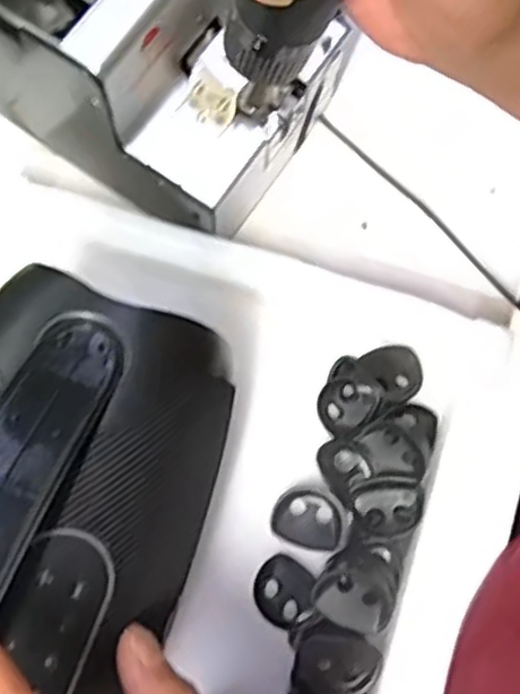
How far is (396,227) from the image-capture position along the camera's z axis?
0.448 m

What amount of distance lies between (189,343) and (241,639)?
0.159 meters

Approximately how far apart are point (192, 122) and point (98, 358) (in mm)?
140

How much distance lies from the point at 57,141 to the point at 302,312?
0.571ft

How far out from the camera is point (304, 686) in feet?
1.199

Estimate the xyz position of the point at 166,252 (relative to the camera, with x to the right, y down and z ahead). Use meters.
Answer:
(-0.048, -0.049, 0.404)

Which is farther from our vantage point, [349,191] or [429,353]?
[349,191]

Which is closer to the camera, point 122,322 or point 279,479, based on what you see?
point 122,322

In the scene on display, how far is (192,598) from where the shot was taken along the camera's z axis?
406 millimetres

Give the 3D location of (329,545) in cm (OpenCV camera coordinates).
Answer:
(3.4, 9.6, 39.0)

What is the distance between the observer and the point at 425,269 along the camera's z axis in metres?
0.443

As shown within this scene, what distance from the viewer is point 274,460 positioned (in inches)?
16.01

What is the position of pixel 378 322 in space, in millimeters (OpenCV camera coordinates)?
(62, -13, 409)

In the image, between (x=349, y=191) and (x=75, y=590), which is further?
(x=349, y=191)

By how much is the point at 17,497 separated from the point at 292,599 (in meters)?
0.172

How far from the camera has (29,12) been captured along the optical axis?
413 mm

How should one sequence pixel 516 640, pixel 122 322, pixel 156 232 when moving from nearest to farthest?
pixel 122 322 → pixel 516 640 → pixel 156 232

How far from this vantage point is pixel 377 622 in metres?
0.369

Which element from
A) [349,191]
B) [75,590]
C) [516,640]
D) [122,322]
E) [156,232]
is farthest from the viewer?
[349,191]

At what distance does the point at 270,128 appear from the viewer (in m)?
0.384

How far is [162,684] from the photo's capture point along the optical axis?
0.274 meters

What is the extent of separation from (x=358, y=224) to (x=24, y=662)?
290 millimetres

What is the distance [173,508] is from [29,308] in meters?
0.098
